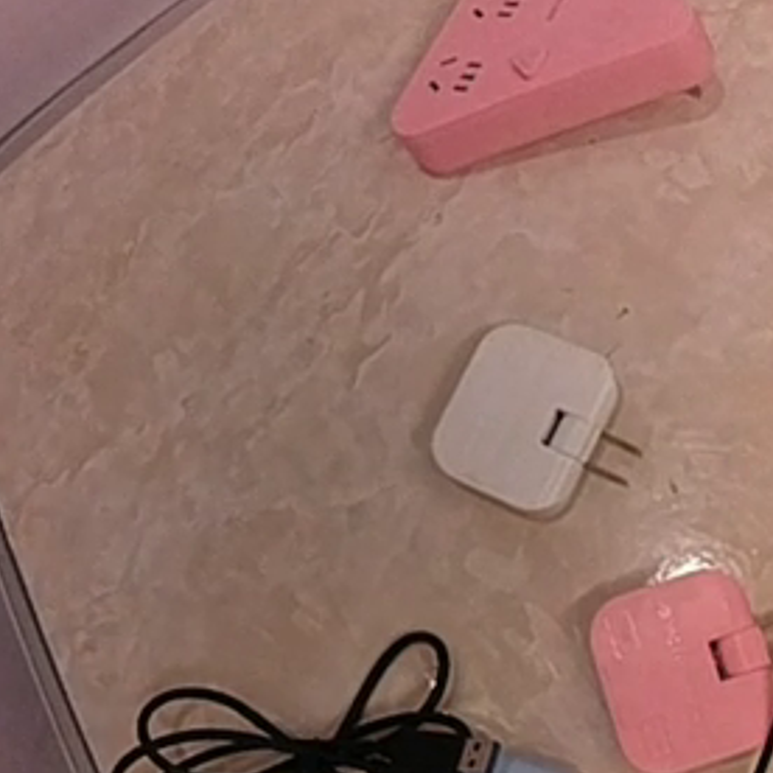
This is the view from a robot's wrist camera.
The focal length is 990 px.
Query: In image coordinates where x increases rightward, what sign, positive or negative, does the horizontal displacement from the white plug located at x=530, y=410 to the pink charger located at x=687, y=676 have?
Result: positive
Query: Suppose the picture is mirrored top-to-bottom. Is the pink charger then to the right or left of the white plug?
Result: right
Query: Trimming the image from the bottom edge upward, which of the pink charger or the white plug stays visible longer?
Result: the white plug
